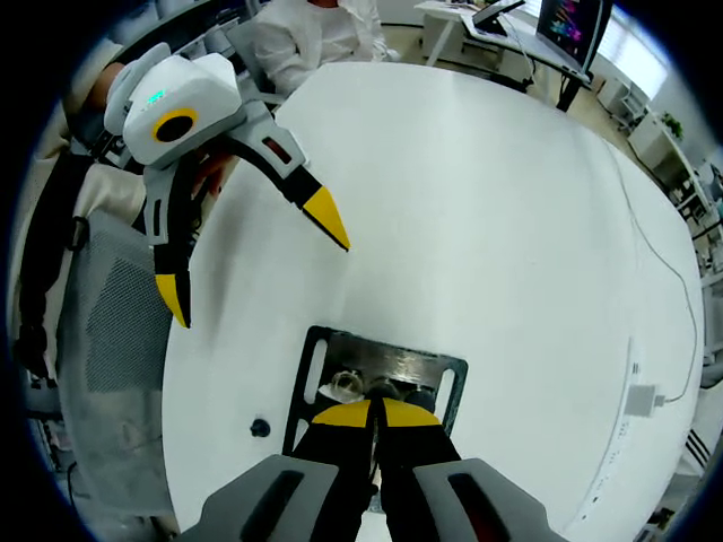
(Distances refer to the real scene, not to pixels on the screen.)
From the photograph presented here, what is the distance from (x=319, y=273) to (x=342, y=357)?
0.090 metres

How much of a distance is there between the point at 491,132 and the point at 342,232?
272mm

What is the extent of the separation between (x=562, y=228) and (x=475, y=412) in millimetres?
226

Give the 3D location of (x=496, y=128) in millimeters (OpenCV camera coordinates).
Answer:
(177, -229, 254)

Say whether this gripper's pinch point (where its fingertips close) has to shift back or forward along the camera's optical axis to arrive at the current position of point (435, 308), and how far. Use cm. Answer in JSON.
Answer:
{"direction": "forward", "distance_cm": 7.4}

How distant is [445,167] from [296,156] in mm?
172

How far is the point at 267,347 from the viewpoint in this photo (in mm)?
199

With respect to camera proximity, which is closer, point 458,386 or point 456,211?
point 458,386

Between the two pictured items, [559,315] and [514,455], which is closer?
[514,455]

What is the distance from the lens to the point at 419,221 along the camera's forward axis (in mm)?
220

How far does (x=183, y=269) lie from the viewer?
138 mm

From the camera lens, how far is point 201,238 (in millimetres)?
235

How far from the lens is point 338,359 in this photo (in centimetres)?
15.0

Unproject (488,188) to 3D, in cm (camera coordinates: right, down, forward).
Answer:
(12.8, -11.0, 22.7)

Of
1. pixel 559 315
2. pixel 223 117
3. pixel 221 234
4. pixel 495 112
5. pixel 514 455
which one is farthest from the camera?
pixel 495 112

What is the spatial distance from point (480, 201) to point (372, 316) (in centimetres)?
16.4

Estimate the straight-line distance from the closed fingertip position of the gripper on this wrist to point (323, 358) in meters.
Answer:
0.082

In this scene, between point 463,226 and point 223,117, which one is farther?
point 463,226

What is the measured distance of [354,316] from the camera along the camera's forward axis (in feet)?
0.663

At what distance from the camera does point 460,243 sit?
212mm

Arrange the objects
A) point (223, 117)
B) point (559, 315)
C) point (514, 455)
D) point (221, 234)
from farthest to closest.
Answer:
1. point (221, 234)
2. point (559, 315)
3. point (514, 455)
4. point (223, 117)

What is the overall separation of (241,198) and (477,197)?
27.1cm

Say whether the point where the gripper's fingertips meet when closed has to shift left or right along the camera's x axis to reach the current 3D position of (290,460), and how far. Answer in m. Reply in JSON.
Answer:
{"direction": "left", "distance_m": 0.028}

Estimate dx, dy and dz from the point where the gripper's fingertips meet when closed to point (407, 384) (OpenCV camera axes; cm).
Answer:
(1.8, 0.0, 1.8)

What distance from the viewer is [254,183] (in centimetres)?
24.8

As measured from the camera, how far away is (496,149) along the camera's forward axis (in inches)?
9.54

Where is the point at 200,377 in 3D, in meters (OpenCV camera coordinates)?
(-0.185, 0.097, 0.195)
